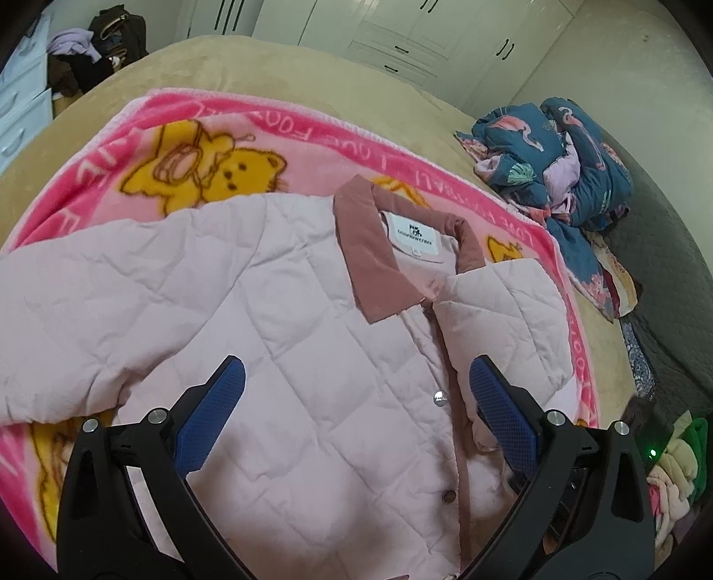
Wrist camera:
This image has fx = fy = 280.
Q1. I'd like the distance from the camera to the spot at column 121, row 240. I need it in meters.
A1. About 0.175 m.

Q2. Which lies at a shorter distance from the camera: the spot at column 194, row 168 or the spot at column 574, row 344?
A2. The spot at column 194, row 168.

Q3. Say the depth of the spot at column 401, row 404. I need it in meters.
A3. About 0.231 m.

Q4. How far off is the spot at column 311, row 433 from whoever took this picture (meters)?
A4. About 0.187 m.

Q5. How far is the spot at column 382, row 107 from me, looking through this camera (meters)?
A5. About 0.738 m.

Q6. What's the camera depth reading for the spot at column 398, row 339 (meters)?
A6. About 0.265 m.

